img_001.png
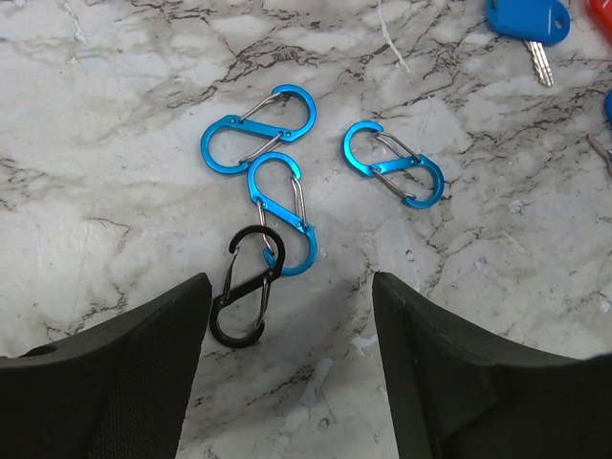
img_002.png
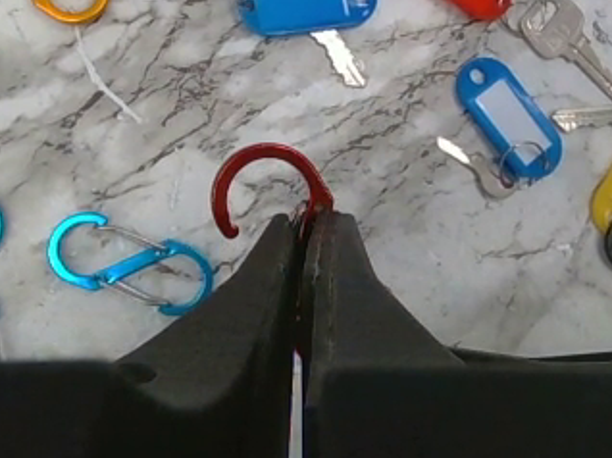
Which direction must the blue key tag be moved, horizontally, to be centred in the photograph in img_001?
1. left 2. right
1. left
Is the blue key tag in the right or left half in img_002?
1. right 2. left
1. right
